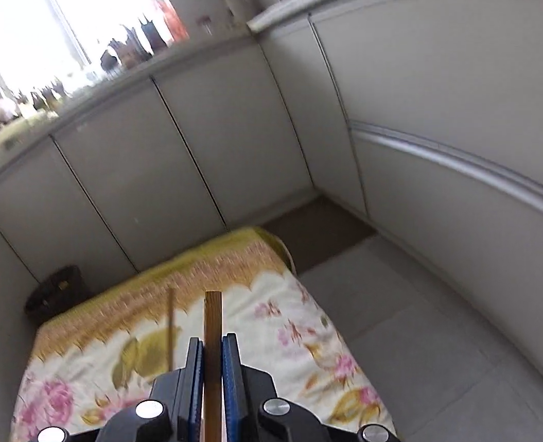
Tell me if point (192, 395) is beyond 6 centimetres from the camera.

Yes

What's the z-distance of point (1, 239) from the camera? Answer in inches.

35.0 inches

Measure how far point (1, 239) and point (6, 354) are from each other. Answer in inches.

19.1 inches

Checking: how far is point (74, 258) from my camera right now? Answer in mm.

1053 millimetres

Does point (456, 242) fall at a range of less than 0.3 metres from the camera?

No

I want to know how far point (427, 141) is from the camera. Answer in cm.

58.5 centimetres

